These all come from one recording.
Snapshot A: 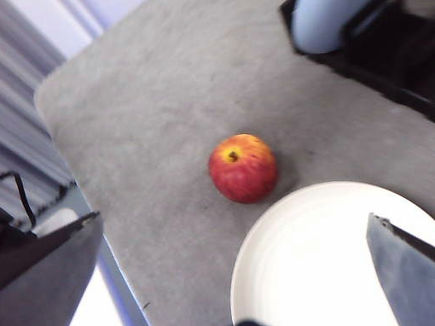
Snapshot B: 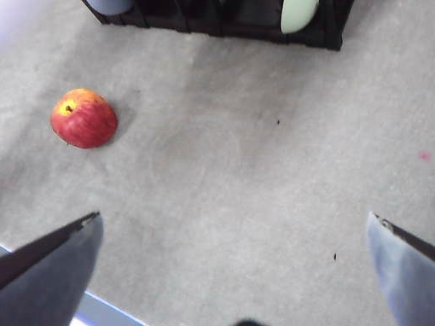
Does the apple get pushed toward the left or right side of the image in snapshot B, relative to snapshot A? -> left
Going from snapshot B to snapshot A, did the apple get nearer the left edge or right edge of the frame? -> right edge
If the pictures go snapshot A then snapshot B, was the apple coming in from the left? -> no
